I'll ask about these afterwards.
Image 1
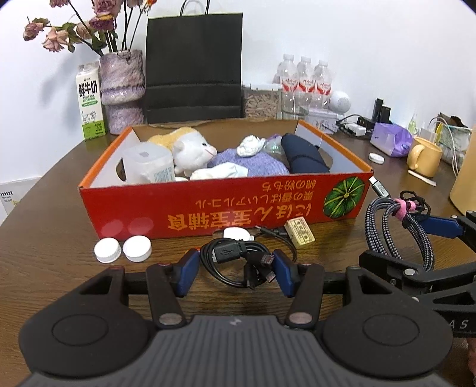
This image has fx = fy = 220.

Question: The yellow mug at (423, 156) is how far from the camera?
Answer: 15.7 inches from the camera.

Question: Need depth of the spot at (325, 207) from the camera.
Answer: About 9.5 inches.

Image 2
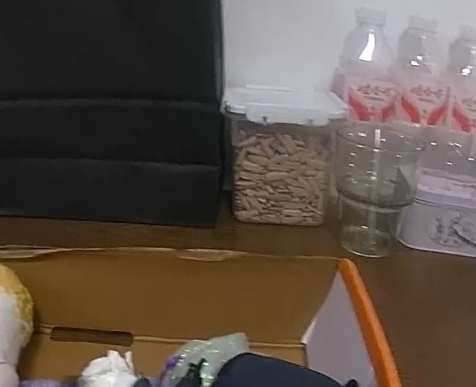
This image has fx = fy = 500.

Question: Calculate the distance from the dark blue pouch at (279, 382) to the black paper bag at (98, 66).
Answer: I'd say 14.0 inches.

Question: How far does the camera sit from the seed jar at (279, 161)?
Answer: It's 19.0 inches away.

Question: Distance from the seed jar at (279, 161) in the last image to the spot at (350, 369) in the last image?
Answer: Best guess: 10.6 inches.

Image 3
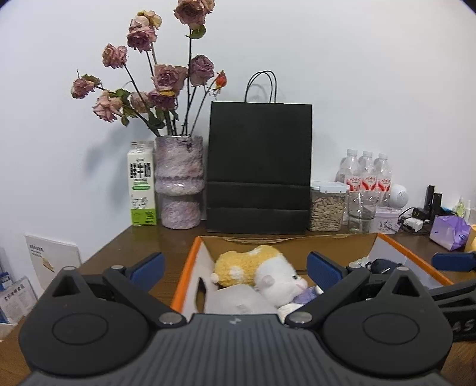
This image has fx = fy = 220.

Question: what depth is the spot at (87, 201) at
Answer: Close to 26.7 inches.

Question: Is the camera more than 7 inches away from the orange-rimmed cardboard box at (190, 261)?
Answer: yes

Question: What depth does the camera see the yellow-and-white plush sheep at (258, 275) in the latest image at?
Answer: Somewhere near 10.4 inches.

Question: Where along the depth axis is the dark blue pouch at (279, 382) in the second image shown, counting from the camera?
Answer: I'd say 8.1 inches.

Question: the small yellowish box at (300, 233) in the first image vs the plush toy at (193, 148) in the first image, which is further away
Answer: The plush toy is more distant.

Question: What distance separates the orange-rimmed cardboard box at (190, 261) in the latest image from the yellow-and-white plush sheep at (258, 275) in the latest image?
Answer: Just about 3.4 inches.

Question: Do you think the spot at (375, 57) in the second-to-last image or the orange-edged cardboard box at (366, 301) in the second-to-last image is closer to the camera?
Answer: I'd say the orange-edged cardboard box at (366, 301) in the second-to-last image.

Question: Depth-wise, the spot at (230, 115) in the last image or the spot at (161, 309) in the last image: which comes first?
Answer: Pretty sure it's the spot at (161, 309) in the last image.

